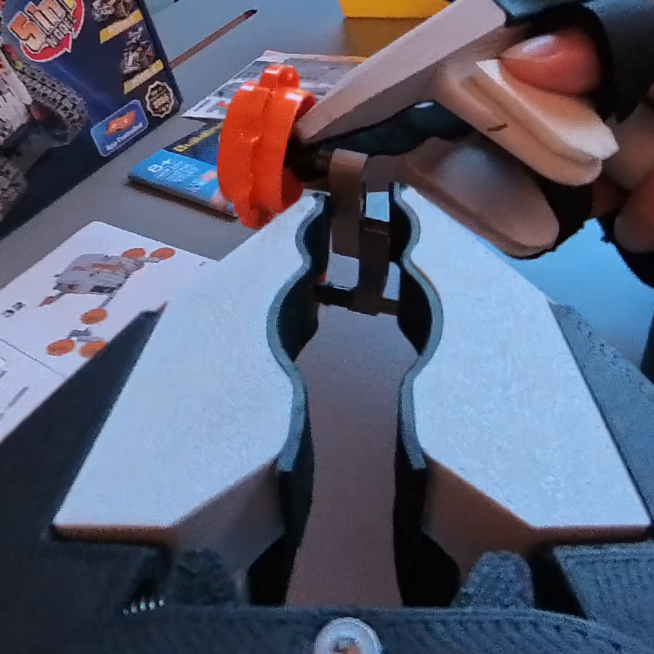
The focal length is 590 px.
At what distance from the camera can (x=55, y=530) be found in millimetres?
70

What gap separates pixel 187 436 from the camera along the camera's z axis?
78mm

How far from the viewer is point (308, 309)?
107 mm

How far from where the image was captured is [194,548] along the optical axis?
69 mm

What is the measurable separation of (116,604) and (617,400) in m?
0.064

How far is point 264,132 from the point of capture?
0.430ft

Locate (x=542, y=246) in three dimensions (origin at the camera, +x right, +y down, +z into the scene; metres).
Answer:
(0.063, -0.024, 0.164)

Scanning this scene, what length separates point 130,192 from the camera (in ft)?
1.437

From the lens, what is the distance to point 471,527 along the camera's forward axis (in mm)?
71

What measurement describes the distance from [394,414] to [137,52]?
384mm

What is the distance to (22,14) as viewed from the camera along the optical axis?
1.265 ft

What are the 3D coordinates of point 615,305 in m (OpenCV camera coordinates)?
(0.134, -0.011, 0.263)

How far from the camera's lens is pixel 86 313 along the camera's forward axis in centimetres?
34.7

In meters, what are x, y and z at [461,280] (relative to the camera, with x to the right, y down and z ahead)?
(0.023, -0.008, 0.099)
